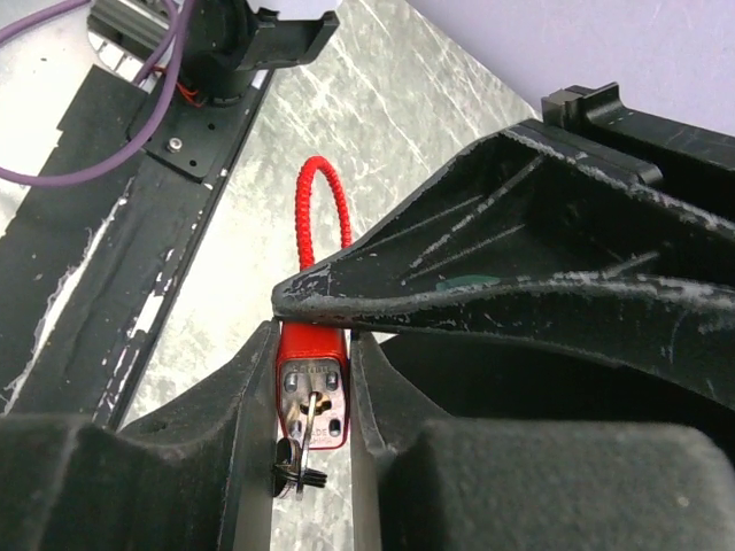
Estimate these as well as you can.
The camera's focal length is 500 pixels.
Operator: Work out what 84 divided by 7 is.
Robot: 84 divided by 7 is 12.
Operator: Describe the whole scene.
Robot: A dark gripper holds a red padlock with a key in it, seen from close up, above a pale surface with a marbled pattern. A scuffed black pointed part reaches in from the right, in front of the padlock. At the upper left, a purple cable curves past black mechanical parts and a worn black strip.
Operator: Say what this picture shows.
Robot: A close-up view of a dark gripper holding a red padlock with a key in it over a marbled surface, with black equipment and a purple cable nearby.
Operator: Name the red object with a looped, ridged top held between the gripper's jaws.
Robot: A red padlock.
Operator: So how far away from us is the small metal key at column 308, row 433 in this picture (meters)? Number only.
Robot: 0.130
